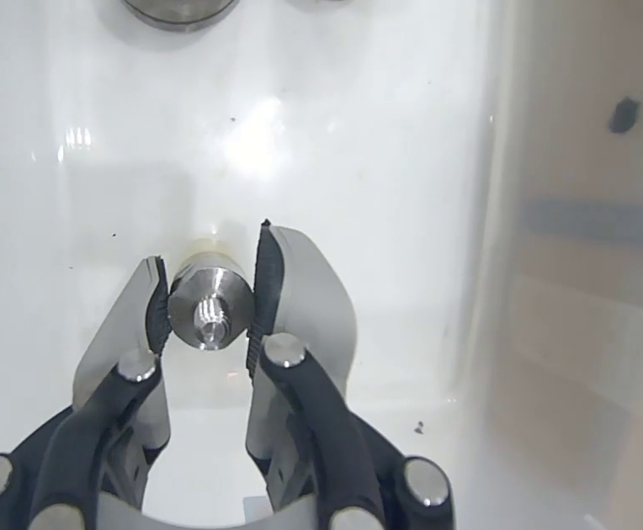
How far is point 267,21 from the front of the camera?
145 mm

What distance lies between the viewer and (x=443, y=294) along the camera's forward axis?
0.190m

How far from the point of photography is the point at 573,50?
0.144m

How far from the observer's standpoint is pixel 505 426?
0.183 metres

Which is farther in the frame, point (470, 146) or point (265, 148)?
point (470, 146)

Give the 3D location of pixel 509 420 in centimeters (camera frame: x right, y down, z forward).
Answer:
(7.4, 6.3, 18.1)

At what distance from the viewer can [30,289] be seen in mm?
139

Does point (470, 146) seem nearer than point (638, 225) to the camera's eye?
No

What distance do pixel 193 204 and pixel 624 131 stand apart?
139 mm

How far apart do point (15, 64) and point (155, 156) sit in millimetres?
59

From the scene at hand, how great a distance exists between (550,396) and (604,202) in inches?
2.77

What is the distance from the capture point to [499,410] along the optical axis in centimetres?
18.5

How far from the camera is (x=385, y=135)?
16.7 centimetres

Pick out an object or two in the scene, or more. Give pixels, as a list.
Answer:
- small steel stud [206,317]

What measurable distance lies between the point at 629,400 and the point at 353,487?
0.356ft

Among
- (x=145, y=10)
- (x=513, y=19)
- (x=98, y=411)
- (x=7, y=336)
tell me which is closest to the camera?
(x=98, y=411)

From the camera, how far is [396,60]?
6.36 inches

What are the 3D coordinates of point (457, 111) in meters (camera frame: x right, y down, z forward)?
(0.052, -0.061, 0.173)
